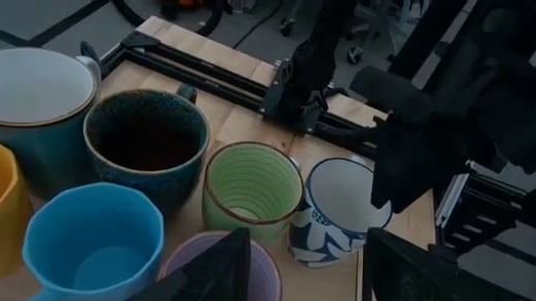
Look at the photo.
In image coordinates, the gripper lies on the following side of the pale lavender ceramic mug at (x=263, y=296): right.
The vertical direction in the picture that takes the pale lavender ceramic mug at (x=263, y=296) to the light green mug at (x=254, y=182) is up.
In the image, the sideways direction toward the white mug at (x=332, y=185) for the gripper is right.
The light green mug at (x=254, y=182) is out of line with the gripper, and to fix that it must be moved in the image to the right.
